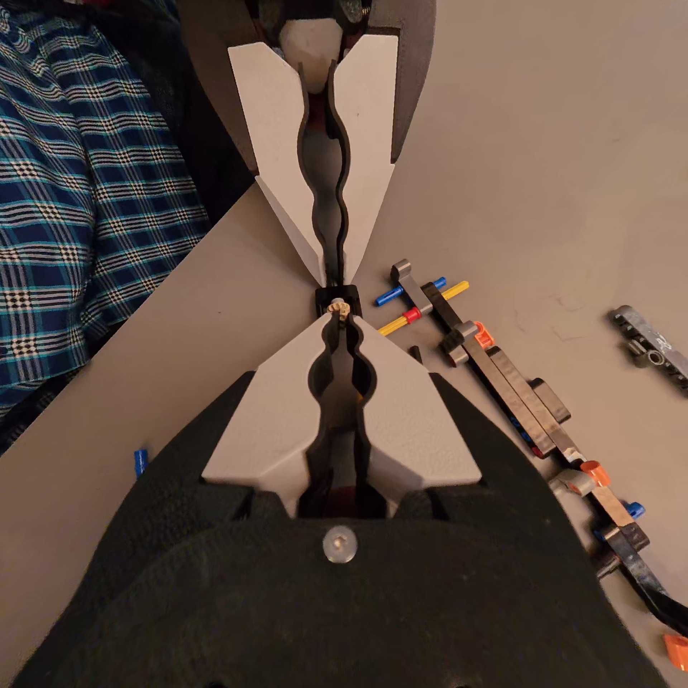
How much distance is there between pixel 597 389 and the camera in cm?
14.9

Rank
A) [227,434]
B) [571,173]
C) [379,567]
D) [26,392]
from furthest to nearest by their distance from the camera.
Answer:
[571,173] → [26,392] → [227,434] → [379,567]

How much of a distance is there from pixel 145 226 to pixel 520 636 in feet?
0.863

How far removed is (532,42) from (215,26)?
25.1 cm

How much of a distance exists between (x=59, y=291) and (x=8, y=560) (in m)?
0.127

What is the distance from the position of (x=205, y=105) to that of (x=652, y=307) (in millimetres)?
317

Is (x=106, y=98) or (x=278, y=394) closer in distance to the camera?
(x=278, y=394)

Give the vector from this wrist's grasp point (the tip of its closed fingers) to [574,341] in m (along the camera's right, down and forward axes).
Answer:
(0.124, 0.013, 0.004)

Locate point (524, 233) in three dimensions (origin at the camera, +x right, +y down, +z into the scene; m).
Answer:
(0.109, -0.067, 0.175)

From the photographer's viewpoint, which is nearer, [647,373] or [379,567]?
[379,567]

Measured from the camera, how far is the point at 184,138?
21.1cm

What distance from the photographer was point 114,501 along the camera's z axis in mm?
140

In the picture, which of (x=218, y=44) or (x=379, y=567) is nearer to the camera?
(x=379, y=567)

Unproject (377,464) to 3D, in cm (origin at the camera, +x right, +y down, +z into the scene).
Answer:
(0.8, 2.9, 7.0)

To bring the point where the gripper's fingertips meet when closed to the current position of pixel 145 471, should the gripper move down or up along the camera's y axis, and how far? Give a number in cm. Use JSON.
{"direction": "down", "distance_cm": 4.3}

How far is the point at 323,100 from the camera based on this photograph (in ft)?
0.475

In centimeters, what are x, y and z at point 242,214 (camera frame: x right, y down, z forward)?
(-6.5, -8.3, 18.4)

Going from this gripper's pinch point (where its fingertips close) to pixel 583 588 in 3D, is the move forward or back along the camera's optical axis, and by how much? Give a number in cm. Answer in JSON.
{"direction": "back", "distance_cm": 10.5}

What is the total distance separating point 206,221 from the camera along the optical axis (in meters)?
0.228

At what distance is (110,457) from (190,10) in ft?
0.621

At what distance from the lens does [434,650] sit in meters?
0.039

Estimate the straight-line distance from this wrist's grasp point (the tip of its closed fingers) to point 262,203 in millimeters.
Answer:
99

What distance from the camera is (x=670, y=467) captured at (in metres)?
0.138

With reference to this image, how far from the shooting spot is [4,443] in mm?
161

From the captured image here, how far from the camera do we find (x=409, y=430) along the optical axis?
7.5 centimetres

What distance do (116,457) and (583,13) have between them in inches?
17.54

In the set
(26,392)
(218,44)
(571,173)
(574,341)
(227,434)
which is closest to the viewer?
(227,434)
